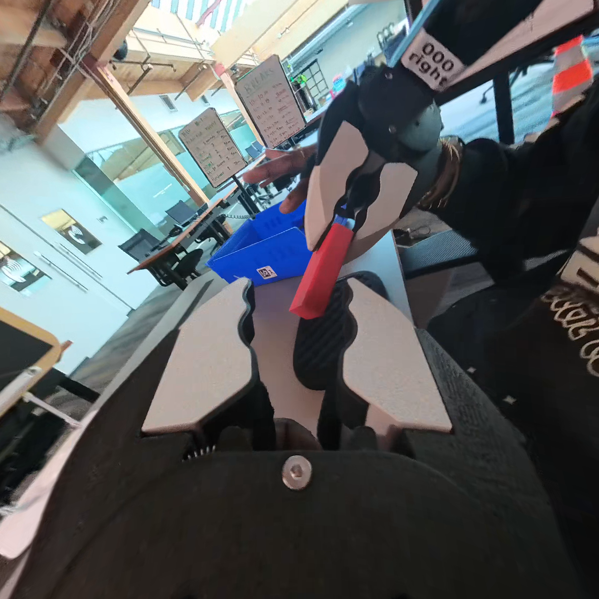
Point (98, 11) and point (457, 161): which is further from the camera?
Answer:
point (98, 11)
At what distance from the camera does point (358, 309) appear in cm?
Answer:
approx. 10.2 centimeters
Give me the depth of point (256, 78). Give it in cm.
Answer:
approx. 121.2 centimeters
What depth does the camera see point (105, 431) at in cm?
Answer:
approx. 6.0 centimeters
